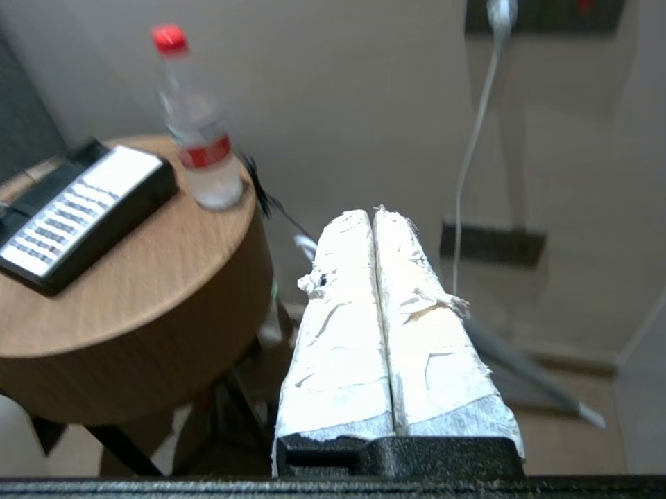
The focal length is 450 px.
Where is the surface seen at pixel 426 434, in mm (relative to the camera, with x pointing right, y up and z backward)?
(13, -27, -64)

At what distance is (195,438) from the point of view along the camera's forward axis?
98.3 cm

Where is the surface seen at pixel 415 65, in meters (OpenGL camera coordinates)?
(0.111, 0.247, -0.601)

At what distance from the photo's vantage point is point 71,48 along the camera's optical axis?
72.0 centimetres

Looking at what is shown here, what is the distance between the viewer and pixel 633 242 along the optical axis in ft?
2.339

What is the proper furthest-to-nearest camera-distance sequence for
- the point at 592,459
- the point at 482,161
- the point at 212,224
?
the point at 592,459, the point at 482,161, the point at 212,224

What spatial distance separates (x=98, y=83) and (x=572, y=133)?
0.756 meters

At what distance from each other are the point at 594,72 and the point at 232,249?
0.493 m

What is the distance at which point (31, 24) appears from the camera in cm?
70.8

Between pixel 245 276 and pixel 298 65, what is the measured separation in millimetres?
317

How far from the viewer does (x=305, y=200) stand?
32.82 inches

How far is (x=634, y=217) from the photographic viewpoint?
679mm

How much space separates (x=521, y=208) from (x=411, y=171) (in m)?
0.188

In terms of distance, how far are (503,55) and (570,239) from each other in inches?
13.41

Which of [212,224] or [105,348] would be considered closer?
[105,348]

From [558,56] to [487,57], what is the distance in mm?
84

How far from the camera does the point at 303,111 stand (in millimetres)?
696

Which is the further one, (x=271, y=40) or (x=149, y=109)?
(x=149, y=109)

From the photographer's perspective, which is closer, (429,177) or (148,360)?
(148,360)

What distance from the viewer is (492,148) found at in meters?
0.658

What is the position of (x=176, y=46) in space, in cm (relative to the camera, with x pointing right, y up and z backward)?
(-15.8, 20.5, -45.1)

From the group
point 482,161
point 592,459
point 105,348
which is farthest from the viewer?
point 592,459

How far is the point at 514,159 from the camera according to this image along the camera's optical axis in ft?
2.172
